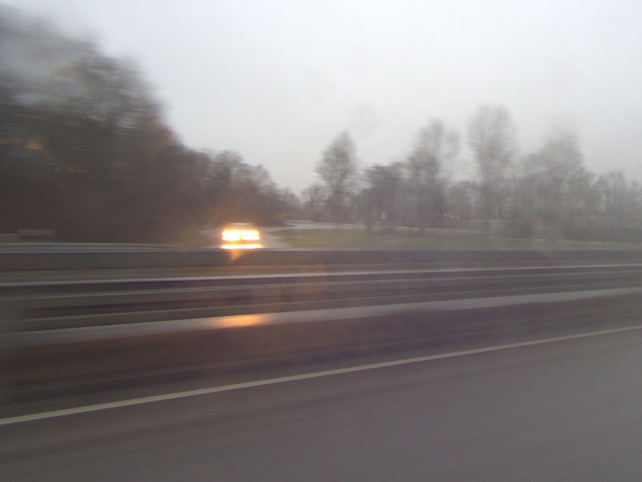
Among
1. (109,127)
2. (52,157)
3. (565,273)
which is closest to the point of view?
(565,273)

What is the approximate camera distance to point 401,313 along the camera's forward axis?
7.66 metres

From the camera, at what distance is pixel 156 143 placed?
38498 millimetres

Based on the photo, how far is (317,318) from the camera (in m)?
7.17

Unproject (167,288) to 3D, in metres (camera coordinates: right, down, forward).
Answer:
(-1.75, 0.53, 5.80)

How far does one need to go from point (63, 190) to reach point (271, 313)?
24.9 meters

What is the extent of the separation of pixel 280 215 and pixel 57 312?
68.6 m

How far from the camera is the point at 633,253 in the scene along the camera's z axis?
9258 millimetres

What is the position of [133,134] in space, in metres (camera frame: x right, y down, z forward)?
(-13.46, -7.45, 36.43)

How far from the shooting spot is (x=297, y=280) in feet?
22.0

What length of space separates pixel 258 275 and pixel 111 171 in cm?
3677

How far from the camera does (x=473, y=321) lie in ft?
23.3

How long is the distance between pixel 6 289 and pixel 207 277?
2.00 metres

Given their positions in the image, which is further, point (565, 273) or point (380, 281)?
point (565, 273)

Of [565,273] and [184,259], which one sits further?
[565,273]

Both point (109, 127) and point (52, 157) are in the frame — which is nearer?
point (52, 157)

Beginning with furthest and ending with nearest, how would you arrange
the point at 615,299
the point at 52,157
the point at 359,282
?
the point at 52,157
the point at 615,299
the point at 359,282

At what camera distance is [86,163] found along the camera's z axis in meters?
27.6

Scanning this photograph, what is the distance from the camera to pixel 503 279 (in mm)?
7399

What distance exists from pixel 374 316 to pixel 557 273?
341cm

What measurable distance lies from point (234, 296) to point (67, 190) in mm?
24859

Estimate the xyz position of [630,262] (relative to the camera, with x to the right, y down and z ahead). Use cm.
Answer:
(668, 47, 960)

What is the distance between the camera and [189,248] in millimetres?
5849
